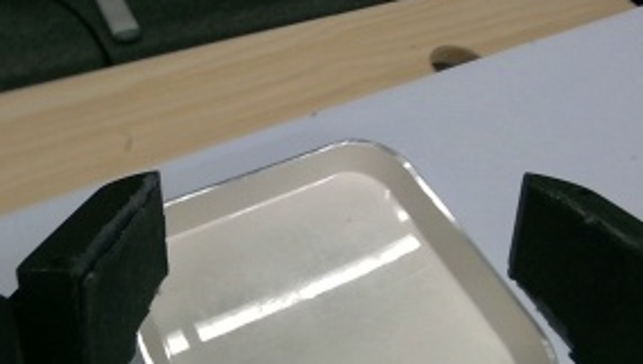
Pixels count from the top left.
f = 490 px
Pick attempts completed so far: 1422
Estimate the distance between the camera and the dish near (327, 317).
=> Depth: 8.8 in.
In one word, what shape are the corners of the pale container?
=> Rounded
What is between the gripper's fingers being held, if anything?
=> Nothing, it isn't gripping anything.
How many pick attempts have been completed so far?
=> 1422 pick attempts
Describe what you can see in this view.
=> A shiny, pale tray with rounded corners sits on a white surface, with bright reflections across its base. Two dark gripper fingers come in from the left and right sides. Behind the white surface is a strip of light wood, with a dark area beyond it.
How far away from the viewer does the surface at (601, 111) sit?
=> Close to 13.9 in.
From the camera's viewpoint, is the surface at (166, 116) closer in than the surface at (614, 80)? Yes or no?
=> yes
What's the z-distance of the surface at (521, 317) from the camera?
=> 8.9 in.
